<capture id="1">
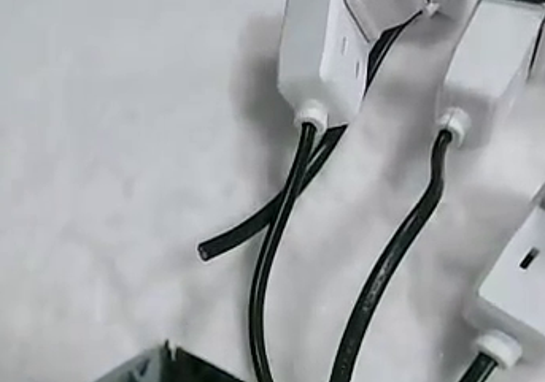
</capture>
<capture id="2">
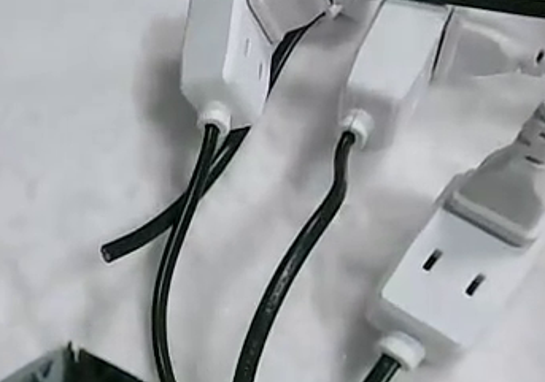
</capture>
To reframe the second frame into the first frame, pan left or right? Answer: Left
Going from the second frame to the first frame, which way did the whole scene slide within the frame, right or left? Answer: Right
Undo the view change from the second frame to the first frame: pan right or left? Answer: Right
